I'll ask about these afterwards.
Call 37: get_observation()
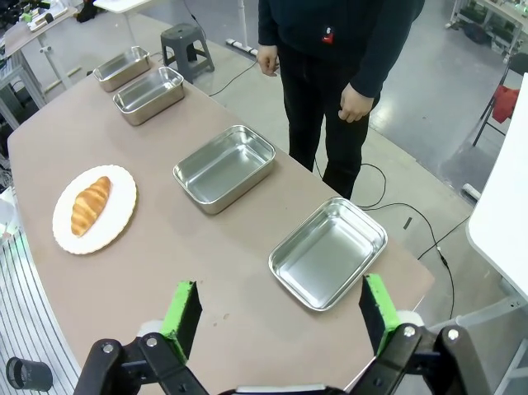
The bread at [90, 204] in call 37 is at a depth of 54.8 centimetres.
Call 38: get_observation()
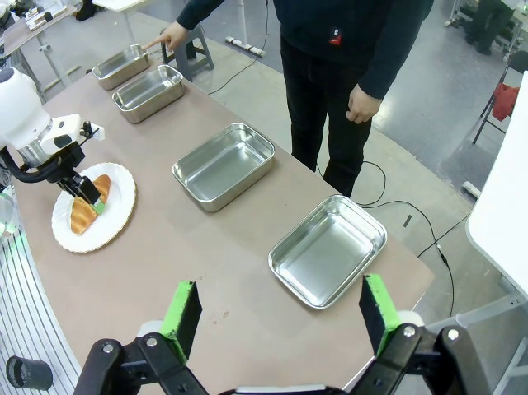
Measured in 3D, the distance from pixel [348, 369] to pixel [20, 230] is 94.7 centimetres.
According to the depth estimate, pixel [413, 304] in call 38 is 45.1 centimetres from the camera.
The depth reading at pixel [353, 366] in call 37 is 41.1 centimetres.
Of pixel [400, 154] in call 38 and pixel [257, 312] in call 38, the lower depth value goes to pixel [257, 312] in call 38.
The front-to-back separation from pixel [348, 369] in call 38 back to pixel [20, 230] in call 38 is 28.7 centimetres.
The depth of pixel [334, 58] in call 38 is 72.7 centimetres.
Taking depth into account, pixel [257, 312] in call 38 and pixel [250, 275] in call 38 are 6.6 centimetres apart.
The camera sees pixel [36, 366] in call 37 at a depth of 47.3 centimetres.
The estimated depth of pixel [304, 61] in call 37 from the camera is 84.1 centimetres.
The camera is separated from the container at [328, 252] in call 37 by 51.7 centimetres.
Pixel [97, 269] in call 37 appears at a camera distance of 51.4 centimetres.
